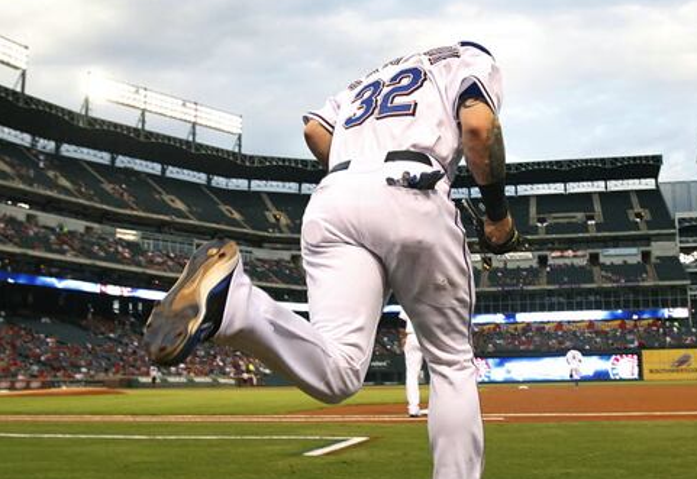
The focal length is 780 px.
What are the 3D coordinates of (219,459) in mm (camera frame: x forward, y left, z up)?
(5983, 980, -1677)

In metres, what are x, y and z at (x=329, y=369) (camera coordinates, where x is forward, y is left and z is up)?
(2.65, 0.06, -0.44)

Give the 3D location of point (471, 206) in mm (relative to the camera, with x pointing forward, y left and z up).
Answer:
(3839, -608, 164)

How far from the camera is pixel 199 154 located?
6118 cm

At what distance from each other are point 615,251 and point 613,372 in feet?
94.5

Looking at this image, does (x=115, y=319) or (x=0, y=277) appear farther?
(x=115, y=319)

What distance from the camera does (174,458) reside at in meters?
6.16

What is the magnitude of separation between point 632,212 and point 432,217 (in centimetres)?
6624

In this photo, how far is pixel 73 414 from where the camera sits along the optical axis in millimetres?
13819

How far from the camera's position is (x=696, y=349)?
35864mm

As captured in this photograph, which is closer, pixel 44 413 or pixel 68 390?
pixel 44 413

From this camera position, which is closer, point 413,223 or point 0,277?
point 413,223

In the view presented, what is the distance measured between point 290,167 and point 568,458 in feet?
198

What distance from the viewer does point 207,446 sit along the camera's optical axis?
278 inches

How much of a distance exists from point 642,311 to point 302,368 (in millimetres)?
62321

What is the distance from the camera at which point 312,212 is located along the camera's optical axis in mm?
2971

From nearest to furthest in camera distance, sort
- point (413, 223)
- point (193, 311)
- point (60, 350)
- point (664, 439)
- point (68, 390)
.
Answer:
point (193, 311), point (413, 223), point (664, 439), point (68, 390), point (60, 350)

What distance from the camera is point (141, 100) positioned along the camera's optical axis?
56.8 meters

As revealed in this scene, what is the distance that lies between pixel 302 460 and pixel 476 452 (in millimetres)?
2939

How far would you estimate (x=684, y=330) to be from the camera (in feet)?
180

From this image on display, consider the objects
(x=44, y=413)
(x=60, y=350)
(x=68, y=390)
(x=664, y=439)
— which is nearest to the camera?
(x=664, y=439)

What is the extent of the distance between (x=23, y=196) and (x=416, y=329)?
52777mm

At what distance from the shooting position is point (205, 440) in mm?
7690
